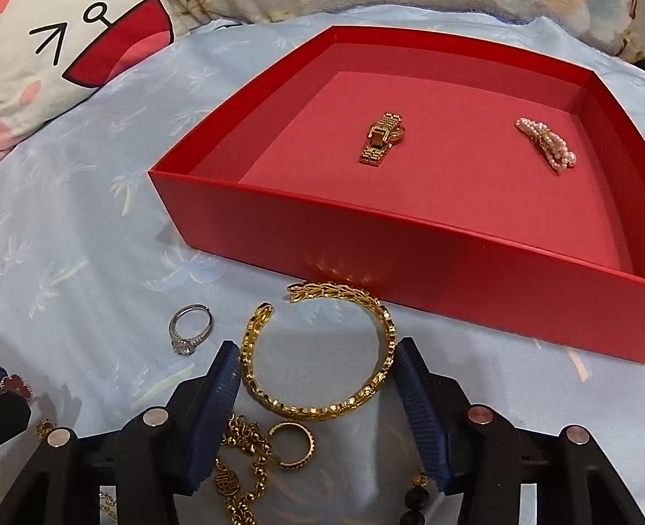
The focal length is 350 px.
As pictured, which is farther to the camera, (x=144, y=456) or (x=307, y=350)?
(x=307, y=350)

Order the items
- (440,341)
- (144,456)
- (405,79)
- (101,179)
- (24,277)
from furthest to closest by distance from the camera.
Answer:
(405,79) > (101,179) > (24,277) > (440,341) > (144,456)

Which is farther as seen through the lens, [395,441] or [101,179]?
[101,179]

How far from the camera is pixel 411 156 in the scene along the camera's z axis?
201 millimetres

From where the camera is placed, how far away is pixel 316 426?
0.111 metres

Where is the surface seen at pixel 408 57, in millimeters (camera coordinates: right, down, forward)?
(76, -182, 264)

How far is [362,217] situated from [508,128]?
18.6cm

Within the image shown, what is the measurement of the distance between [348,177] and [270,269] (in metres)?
0.074

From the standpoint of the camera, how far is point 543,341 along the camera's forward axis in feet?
0.394

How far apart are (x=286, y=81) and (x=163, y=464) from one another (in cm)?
23.5

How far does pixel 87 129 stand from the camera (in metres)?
0.301

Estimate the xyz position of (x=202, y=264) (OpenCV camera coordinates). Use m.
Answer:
(-0.058, 0.001, 0.162)

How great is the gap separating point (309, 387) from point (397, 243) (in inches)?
2.35

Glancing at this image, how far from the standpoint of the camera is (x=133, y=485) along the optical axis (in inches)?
2.01

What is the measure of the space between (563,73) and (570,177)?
0.117 m

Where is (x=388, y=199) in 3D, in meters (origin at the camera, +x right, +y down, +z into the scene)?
(0.035, -0.033, 0.179)

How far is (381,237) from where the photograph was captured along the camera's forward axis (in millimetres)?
111

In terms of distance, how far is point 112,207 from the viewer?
0.662 feet

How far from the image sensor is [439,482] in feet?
0.214

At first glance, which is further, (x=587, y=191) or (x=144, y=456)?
(x=587, y=191)

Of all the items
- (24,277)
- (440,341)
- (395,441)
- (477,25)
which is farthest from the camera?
(477,25)

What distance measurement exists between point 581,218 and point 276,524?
8.23 inches

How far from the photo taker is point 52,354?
133 millimetres
